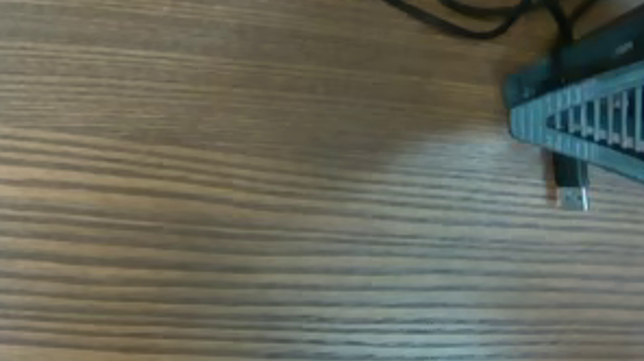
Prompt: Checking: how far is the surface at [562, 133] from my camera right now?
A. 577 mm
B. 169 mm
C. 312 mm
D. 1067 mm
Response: C. 312 mm

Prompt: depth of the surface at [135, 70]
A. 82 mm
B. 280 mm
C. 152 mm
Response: B. 280 mm

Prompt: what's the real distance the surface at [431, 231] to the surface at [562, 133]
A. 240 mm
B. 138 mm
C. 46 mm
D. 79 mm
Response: D. 79 mm

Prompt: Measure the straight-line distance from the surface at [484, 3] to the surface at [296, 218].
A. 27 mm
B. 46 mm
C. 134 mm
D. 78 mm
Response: C. 134 mm

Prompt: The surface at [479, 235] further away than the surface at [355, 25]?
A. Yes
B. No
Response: A. Yes

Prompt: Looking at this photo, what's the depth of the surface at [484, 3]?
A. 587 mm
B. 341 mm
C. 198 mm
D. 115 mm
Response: B. 341 mm

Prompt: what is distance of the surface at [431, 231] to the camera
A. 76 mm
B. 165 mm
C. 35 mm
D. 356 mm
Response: D. 356 mm

